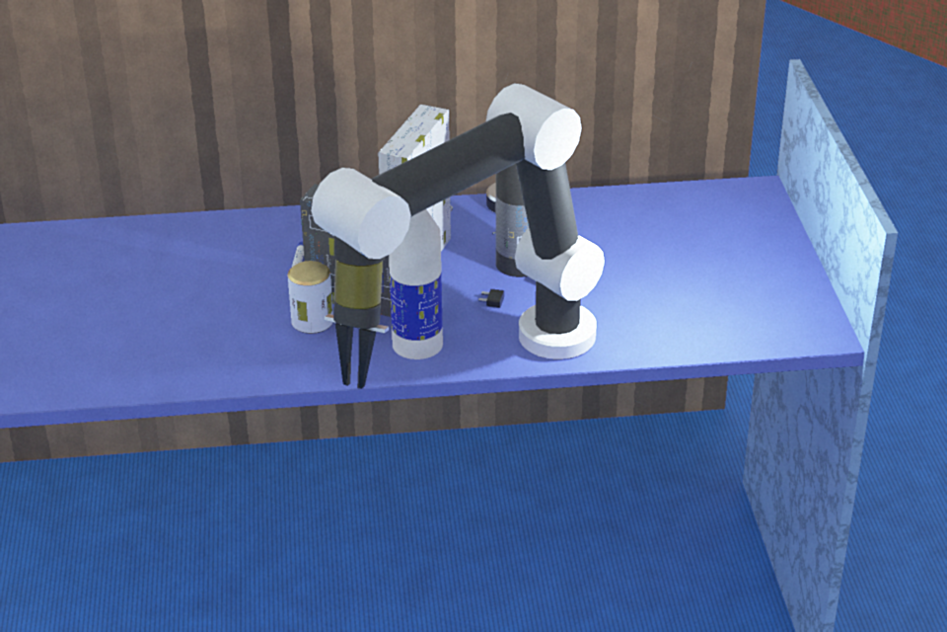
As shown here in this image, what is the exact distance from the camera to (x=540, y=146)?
270.4cm

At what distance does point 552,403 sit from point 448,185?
1.552 meters

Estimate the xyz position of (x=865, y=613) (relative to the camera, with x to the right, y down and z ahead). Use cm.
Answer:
(82.1, 62.3, 364.9)

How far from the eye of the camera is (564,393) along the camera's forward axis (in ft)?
13.530

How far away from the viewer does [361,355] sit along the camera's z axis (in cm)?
270.0

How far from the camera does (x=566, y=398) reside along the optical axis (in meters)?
4.133

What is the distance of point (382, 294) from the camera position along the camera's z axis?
3.087 m

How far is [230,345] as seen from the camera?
119.88 inches

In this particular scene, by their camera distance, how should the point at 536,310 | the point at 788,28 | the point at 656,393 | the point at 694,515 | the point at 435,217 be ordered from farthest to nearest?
the point at 788,28
the point at 656,393
the point at 694,515
the point at 435,217
the point at 536,310

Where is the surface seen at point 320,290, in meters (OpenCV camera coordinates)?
(-0.266, -0.044, 3.020)

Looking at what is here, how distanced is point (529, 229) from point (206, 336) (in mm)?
611

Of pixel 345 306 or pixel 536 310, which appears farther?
pixel 536 310

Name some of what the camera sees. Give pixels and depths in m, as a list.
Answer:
- bottle (417, 290): 2.925 m
- charger (493, 298): 3.122 m

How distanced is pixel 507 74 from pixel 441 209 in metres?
0.505

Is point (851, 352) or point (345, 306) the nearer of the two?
point (345, 306)

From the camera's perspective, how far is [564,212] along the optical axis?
2849mm

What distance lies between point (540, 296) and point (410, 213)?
41.5cm

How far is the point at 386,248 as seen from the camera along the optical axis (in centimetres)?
262.1
